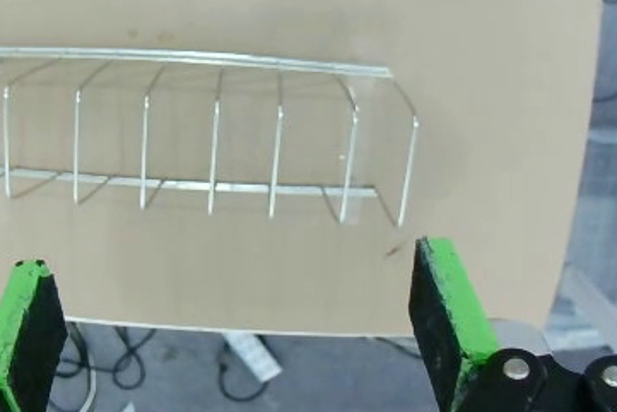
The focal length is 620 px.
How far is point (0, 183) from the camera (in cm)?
44.1
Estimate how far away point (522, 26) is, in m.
0.401
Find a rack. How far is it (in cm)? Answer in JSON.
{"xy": [217, 125], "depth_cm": 42.1}
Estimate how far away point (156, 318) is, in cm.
45.0
